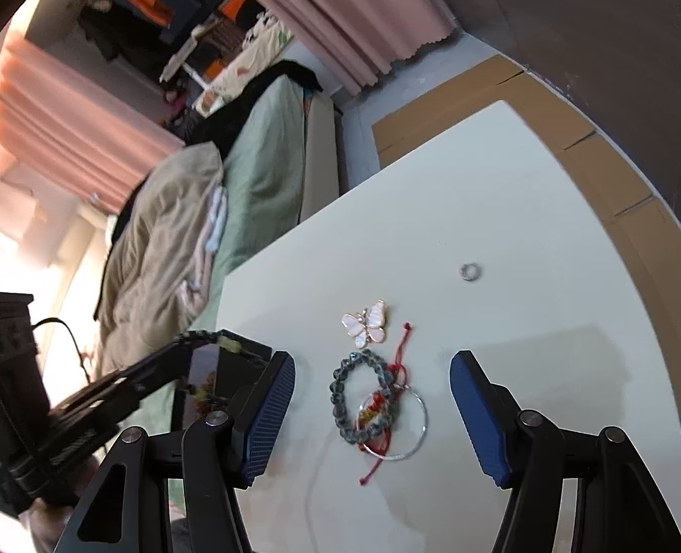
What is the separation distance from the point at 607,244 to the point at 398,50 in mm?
1620

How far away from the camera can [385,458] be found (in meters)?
0.175

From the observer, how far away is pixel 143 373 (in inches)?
5.93

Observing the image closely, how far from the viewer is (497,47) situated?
921 mm

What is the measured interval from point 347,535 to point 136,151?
2283 mm

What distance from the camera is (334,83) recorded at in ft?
4.782

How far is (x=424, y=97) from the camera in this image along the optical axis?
1135 mm

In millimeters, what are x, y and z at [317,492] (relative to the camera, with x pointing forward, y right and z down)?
(196, -21, 166)

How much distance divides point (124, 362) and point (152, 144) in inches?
62.50

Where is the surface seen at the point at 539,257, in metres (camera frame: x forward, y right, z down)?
(0.161, 0.121, -0.012)

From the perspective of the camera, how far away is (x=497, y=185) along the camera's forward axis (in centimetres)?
20.3

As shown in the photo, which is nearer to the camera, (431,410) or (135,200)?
(431,410)

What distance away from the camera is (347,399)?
0.723 ft

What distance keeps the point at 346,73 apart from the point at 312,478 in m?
1.656

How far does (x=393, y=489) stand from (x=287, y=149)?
34.54 inches

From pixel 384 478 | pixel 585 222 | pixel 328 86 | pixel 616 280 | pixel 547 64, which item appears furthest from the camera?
pixel 328 86

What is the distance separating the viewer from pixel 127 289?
0.827 metres

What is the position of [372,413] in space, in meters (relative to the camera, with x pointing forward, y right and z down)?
(0.199, 0.021, 0.095)

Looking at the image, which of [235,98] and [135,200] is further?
[235,98]

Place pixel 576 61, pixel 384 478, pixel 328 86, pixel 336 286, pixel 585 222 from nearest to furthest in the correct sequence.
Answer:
pixel 585 222
pixel 384 478
pixel 336 286
pixel 576 61
pixel 328 86

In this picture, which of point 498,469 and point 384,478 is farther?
point 384,478

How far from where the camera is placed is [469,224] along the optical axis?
0.209 meters

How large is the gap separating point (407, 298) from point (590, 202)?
61.6 centimetres
